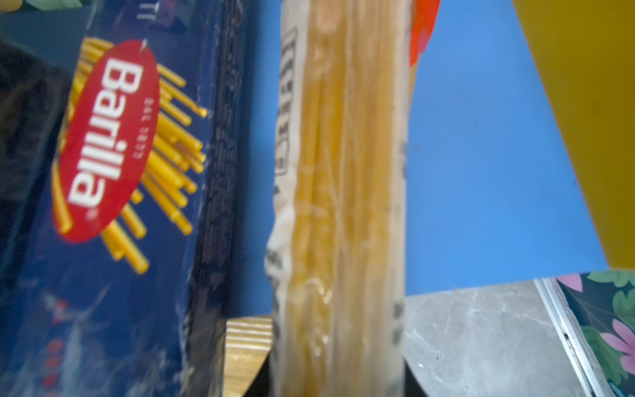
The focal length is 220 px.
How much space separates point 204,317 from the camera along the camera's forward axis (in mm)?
86

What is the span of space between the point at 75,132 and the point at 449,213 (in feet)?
0.555

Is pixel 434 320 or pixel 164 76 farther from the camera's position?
pixel 434 320

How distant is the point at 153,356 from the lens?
0.234 ft

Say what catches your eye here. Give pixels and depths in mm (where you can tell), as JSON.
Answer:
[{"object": "blue board", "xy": [481, 137], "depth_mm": 131}, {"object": "red-ended bag", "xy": [343, 171]}]

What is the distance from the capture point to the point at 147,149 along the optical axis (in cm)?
8.7

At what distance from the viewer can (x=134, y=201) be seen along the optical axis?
8.1cm

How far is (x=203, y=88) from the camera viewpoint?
10.2 centimetres

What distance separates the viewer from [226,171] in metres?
0.104

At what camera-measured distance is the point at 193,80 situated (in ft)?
0.333

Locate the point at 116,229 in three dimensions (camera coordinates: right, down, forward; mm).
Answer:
(-75, 12, 77)

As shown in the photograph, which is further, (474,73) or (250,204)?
(474,73)

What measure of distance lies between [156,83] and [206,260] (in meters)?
0.074

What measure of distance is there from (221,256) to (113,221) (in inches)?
1.52

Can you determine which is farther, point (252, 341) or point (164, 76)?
point (252, 341)

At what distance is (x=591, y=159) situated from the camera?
11.9 centimetres

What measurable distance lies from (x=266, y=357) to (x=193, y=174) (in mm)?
69

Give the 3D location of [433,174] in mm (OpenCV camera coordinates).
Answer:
(57, -9, 126)
